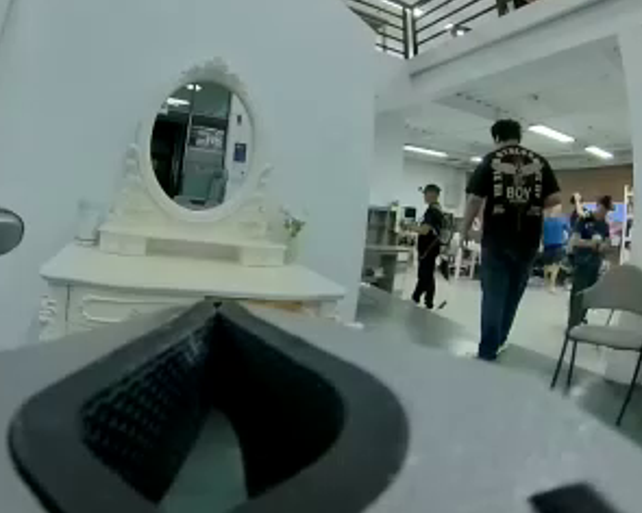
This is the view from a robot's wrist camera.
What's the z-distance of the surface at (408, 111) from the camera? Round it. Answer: roughly 451 cm
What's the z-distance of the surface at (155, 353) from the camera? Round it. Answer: roughly 8 cm
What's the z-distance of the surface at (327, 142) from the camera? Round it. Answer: roughly 156 cm
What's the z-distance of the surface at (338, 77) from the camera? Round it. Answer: roughly 152 cm
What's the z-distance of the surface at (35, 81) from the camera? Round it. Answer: roughly 83 cm
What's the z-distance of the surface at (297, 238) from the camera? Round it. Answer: roughly 147 cm
